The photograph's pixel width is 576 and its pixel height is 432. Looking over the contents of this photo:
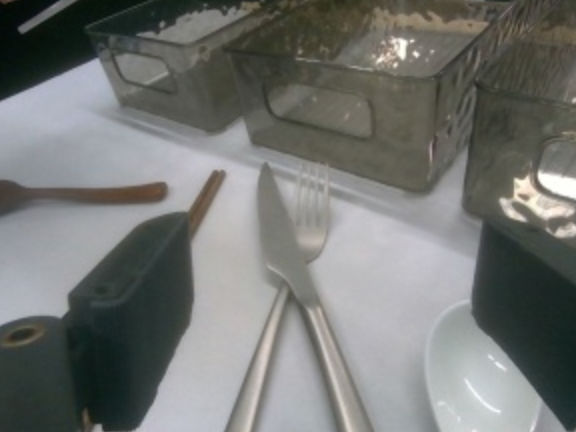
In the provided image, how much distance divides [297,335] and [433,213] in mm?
110

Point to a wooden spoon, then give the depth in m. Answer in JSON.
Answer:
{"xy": [21, 197], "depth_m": 0.320}

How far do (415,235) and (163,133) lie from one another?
0.241 m

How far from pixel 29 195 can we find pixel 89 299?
303 millimetres

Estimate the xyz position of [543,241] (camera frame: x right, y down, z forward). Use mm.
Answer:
(49, 5, 82)

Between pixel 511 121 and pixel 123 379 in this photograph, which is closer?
pixel 123 379

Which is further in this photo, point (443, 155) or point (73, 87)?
point (73, 87)

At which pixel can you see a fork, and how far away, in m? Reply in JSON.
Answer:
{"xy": [311, 205], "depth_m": 0.275}

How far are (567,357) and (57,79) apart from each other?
0.589 metres

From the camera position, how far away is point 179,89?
1.158 feet

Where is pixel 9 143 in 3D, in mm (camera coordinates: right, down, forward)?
(-265, -70, 413)

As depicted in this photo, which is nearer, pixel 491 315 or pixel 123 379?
pixel 123 379

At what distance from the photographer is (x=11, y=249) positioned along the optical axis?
0.954 feet

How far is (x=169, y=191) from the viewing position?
0.313 m

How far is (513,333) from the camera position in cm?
8.4

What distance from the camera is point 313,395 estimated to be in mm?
183

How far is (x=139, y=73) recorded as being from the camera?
37.7 cm

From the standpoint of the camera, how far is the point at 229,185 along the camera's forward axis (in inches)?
12.07

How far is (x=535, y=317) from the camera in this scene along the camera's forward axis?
78 millimetres

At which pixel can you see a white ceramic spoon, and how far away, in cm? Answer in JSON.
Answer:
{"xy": [481, 391], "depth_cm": 15.9}

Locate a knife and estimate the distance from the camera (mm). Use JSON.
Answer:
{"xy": [281, 241], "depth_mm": 243}
